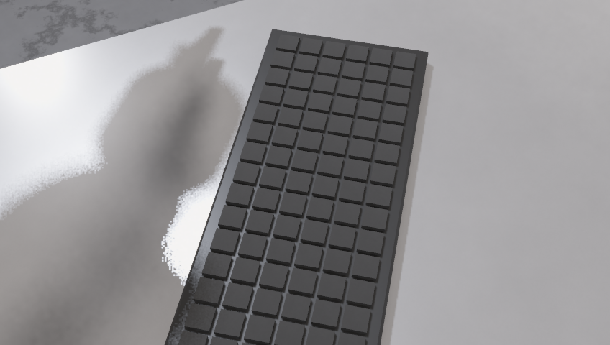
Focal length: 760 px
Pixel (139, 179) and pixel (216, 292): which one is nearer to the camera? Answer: Pixel (216, 292)
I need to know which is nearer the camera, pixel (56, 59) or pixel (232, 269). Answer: Pixel (232, 269)
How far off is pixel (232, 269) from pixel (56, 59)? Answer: About 261 millimeters
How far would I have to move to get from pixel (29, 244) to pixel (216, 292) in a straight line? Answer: About 143 millimeters
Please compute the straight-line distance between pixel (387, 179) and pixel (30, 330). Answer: About 257 millimeters
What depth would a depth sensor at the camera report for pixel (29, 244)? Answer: About 527 millimeters
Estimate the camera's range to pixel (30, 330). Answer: About 489 millimeters
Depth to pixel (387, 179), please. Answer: About 538 millimeters
